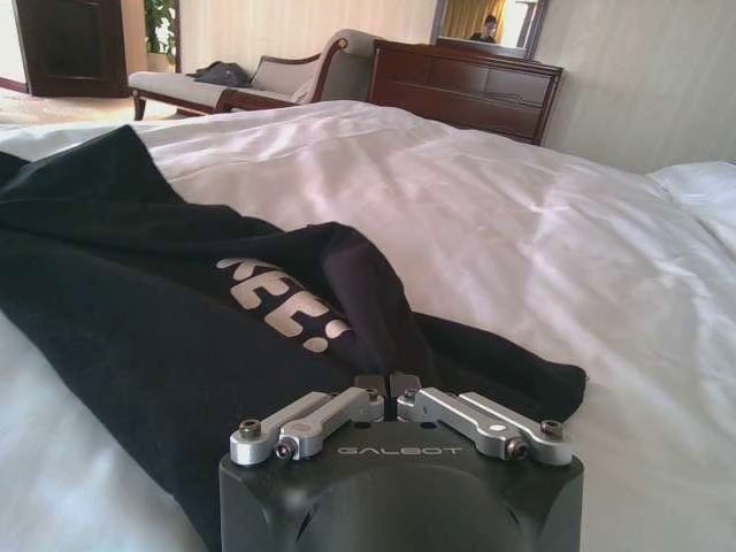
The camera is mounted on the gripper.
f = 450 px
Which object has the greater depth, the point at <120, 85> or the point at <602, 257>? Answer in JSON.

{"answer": "point at <120, 85>"}

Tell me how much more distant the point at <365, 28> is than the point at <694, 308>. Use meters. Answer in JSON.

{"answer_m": 2.85}

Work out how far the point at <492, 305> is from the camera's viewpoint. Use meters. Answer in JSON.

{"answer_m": 0.38}

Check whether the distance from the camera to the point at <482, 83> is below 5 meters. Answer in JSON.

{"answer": true}

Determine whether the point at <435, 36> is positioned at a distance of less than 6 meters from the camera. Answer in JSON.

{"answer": true}

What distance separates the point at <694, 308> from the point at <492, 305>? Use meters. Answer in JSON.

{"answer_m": 0.20}

